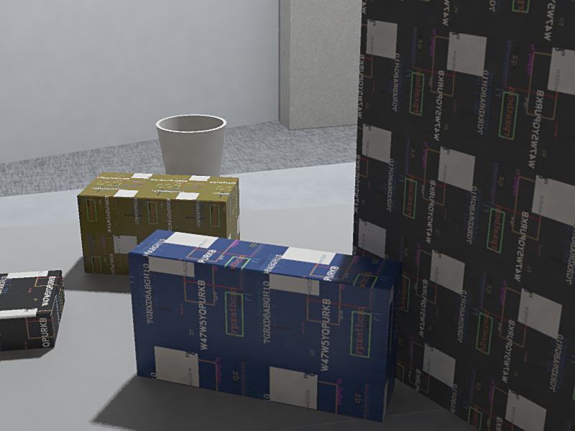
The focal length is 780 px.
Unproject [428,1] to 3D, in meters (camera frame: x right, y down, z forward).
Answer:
(0.075, -0.114, 0.415)

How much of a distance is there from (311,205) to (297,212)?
0.029 m

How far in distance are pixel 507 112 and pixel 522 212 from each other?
0.169 feet

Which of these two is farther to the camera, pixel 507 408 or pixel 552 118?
pixel 507 408

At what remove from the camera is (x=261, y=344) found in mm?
469

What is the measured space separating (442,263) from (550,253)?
0.075m

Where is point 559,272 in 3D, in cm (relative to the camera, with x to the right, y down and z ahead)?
(13.5, 2.8, 38.7)

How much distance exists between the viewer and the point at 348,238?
2.372ft

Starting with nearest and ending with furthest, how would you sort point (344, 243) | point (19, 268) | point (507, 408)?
point (507, 408)
point (19, 268)
point (344, 243)

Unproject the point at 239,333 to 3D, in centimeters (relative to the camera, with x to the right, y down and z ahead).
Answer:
(-2.9, 7.2, 47.1)

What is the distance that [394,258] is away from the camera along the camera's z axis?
0.481 metres

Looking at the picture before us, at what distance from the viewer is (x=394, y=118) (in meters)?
0.454

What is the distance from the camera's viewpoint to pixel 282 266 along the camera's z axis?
0.457m

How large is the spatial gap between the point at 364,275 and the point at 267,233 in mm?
294

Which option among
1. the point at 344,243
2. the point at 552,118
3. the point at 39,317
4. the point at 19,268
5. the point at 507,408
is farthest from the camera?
the point at 344,243

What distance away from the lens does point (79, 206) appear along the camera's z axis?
2.066 ft

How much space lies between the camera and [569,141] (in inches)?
14.42

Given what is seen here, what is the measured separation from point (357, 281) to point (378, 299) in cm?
1.5

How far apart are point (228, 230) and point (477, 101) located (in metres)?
0.281

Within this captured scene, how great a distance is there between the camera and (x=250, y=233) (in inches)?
28.86

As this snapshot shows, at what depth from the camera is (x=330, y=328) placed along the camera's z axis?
1.477 ft

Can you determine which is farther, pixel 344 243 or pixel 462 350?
pixel 344 243

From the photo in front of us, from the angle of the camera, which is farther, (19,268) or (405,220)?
(19,268)
